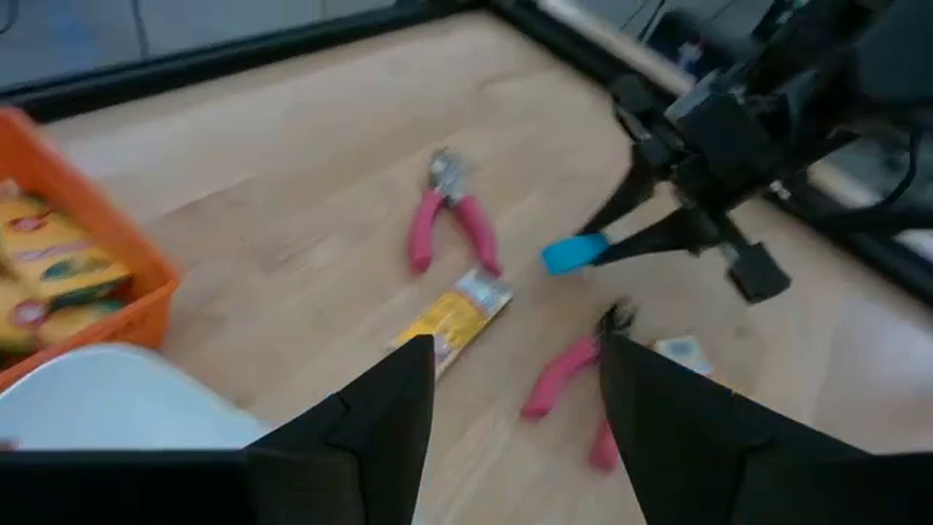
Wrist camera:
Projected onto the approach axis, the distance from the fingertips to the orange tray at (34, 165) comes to 7 inches.
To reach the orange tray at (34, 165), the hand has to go left.
